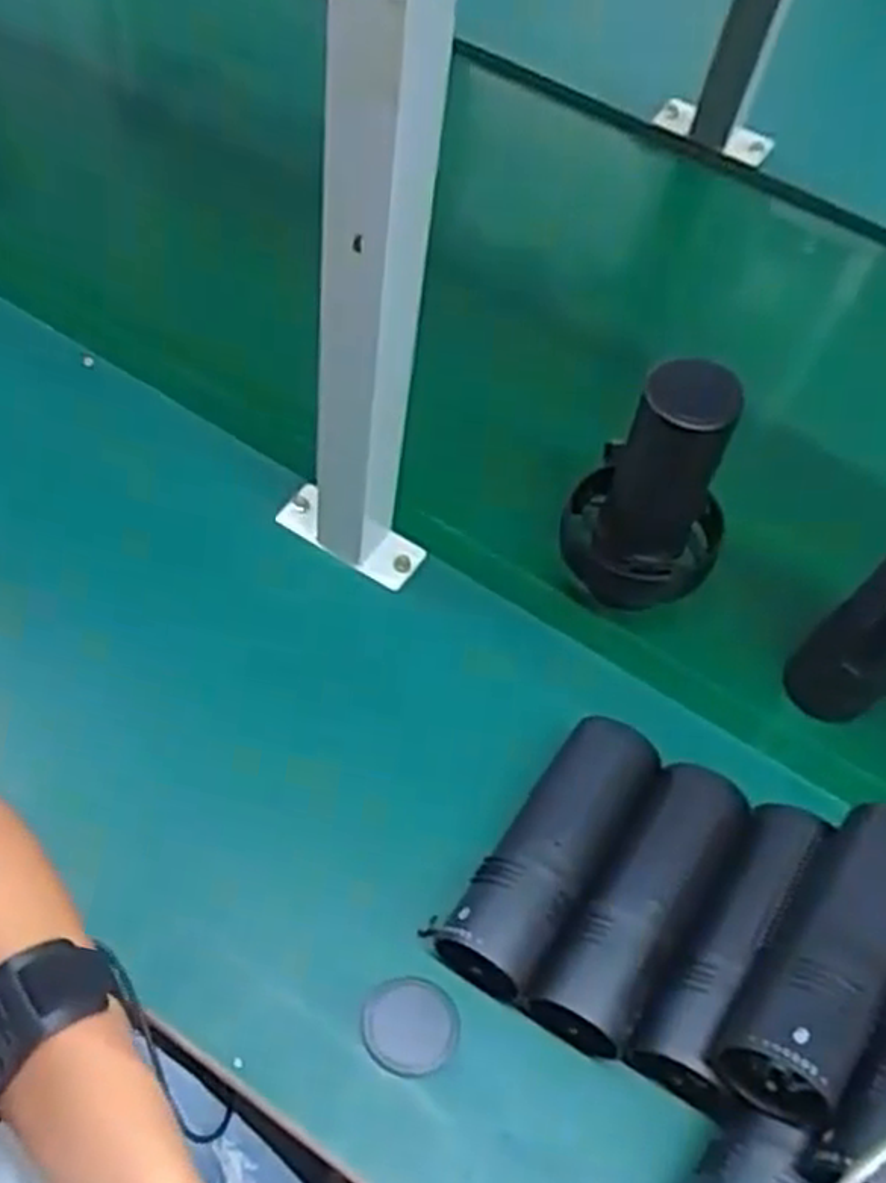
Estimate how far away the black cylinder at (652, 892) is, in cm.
57.8
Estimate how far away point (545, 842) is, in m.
0.56
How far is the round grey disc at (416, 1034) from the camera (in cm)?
56.5
